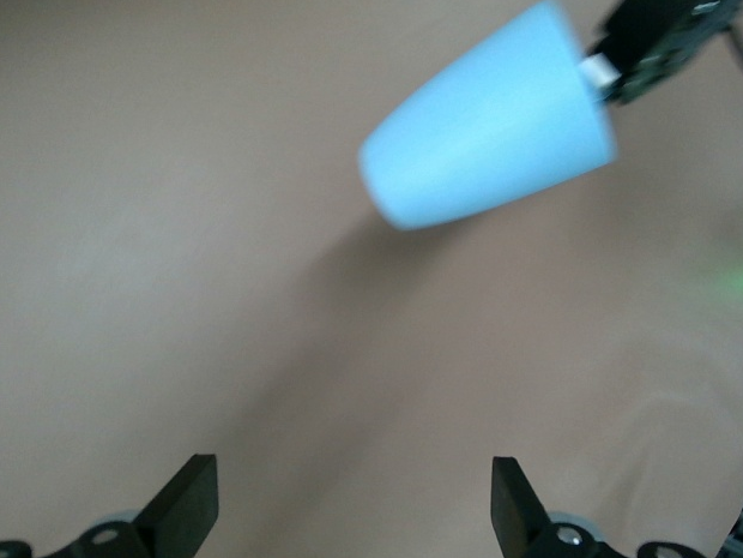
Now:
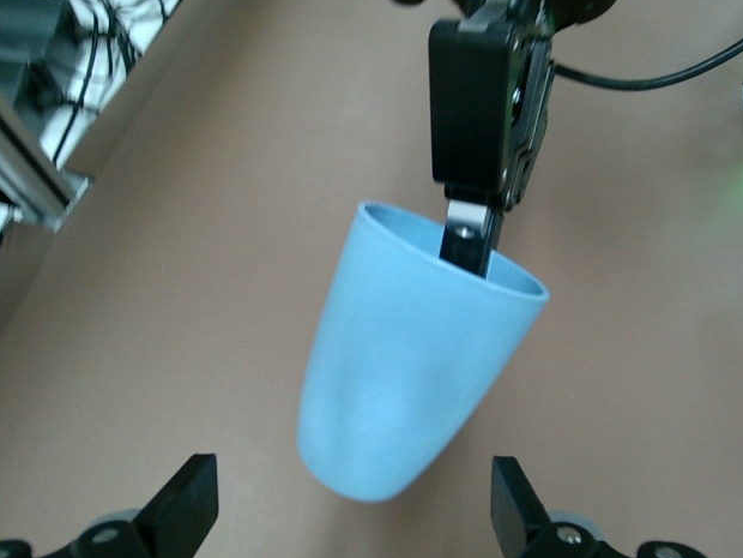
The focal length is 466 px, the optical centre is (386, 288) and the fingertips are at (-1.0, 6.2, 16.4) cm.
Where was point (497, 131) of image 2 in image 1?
[670, 24]
